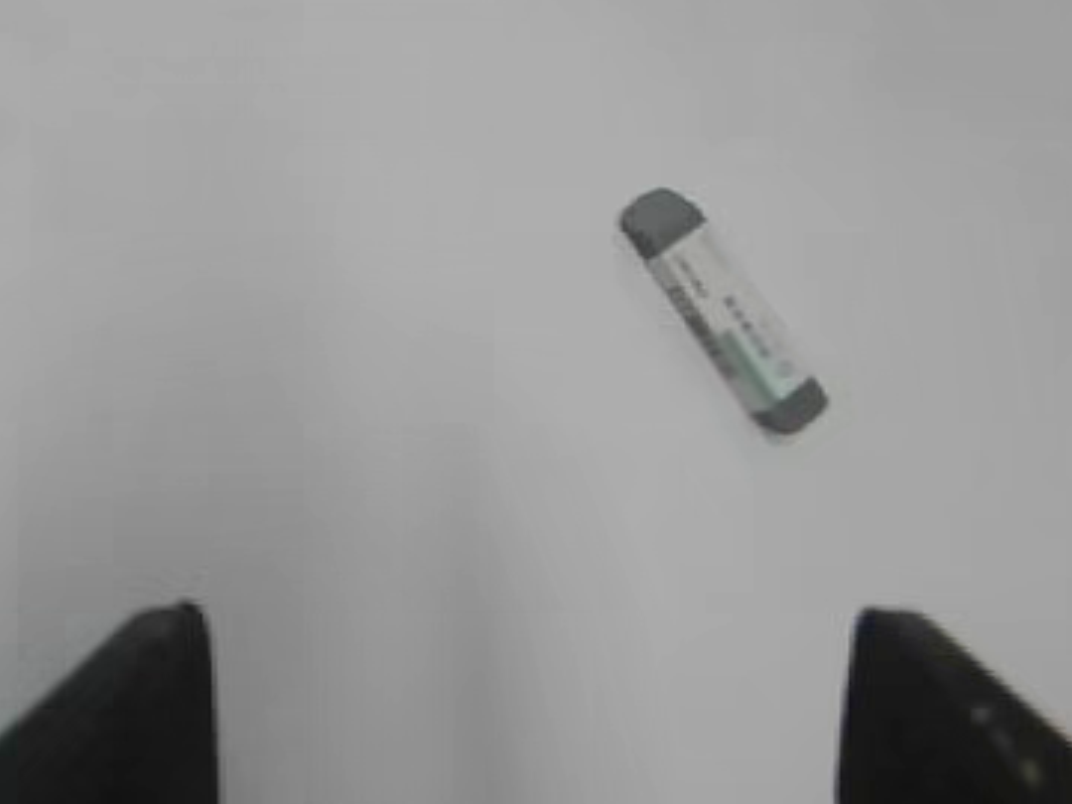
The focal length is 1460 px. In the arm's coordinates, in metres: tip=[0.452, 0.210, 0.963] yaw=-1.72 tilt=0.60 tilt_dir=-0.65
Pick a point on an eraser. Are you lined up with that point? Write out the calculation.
Eraser: at (728, 317)
Going straight down, the gripper lands at: (220, 630)
Error right in the image: about 0.113 m
Error up in the image: about 0.071 m
Image right, in the arm's axes = (cos(yaw), sin(yaw)) = (cos(-1.72), sin(-1.72)) = (-0.149, -0.989)
Image up, in the arm's axes = (-sin(yaw), cos(yaw)) = (0.989, -0.149)
Move = error right * image right + error up * image up = 0.113 * (-0.149, -0.989) + 0.071 * (0.989, -0.149) = (0.053, -0.122) m
New position = tip + move = (0.452, 0.210) + (0.053, -0.122) = (0.505, 0.088) m
Distance to move = sqrt(0.053^2 + (-0.122)^2) = 0.133 m
Lined up (within 0.02 m)? 0.133 >= 0.02, so no
